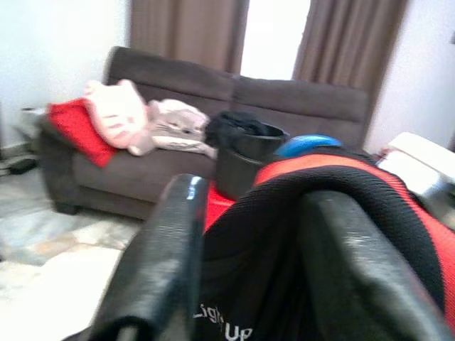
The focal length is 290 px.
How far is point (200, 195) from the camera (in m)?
0.09
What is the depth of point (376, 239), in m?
0.07
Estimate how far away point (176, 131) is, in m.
1.46
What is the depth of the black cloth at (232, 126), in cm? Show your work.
Real size ≈ 20.1 cm
Endpoints: (206, 135), (257, 119)
Size in pixels = √((257 - 206)² + (135 - 119)²) = 53 px
Distance = focal length × real size / size in pixels = 290 × 20.1 / 53 = 110.0 cm
